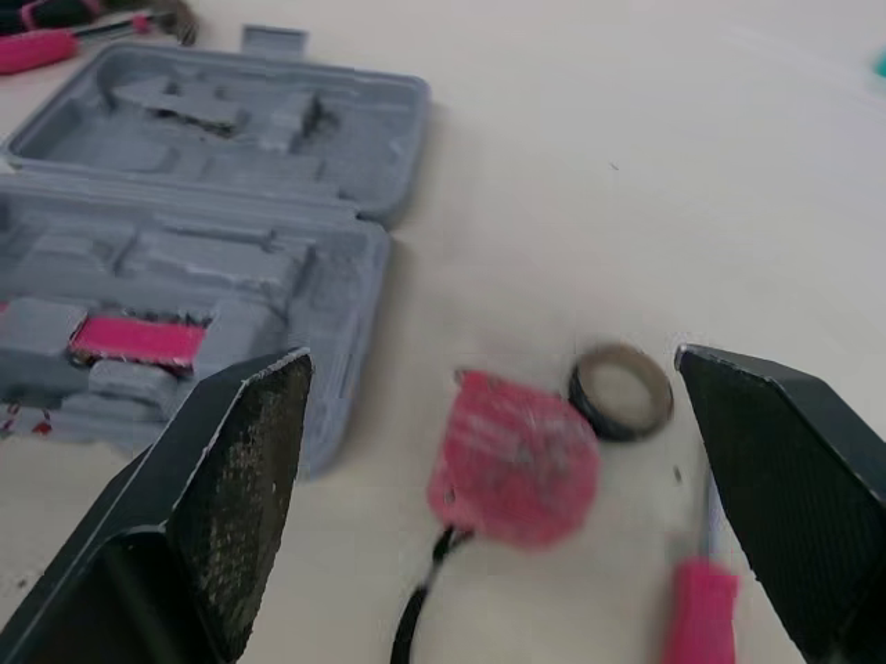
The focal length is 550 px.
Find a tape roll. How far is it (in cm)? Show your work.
Location: (619, 428)
Endpoints: (588, 352), (654, 432)
Span in pixels = √((654 - 588)² + (432 - 352)²) = 104 px
True span ≈ 4.2 cm
Distance = focal length · true span / span in pixels = 550 · 4.2 / 104 = 22.2 cm
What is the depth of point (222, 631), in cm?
6.3
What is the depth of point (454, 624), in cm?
17.4
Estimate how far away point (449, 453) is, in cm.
19.3
